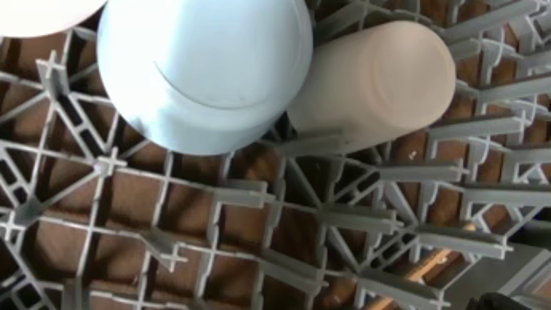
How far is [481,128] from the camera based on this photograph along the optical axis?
1.151 feet

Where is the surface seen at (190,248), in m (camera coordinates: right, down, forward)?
(-0.054, 0.058, 0.322)

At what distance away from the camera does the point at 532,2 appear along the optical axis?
37.8 centimetres

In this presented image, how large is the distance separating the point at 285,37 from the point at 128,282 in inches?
6.93

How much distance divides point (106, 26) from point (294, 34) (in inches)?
3.79

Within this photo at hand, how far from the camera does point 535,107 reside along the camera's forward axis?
42.5cm

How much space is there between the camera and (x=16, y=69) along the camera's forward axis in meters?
0.296

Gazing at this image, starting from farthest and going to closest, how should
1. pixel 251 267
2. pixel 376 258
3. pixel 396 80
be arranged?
pixel 376 258, pixel 251 267, pixel 396 80

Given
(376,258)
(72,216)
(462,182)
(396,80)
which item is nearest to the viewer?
(396,80)

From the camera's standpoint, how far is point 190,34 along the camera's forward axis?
24.6cm

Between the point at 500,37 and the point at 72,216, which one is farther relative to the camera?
the point at 500,37

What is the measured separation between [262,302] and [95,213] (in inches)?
4.90

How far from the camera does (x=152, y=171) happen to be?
32.4cm

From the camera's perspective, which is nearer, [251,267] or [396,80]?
[396,80]

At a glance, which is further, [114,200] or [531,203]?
[531,203]

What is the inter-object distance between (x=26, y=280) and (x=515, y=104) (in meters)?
0.370

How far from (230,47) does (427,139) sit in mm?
198

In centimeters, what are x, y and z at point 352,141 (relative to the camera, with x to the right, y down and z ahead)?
(4.4, -0.8, 31.0)

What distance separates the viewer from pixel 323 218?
35.1 centimetres

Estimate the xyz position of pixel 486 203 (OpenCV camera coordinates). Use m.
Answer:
(0.154, 0.036, 0.401)

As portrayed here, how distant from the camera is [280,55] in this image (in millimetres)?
263

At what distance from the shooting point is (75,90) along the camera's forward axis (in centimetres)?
30.3

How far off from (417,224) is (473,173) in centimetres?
6.5
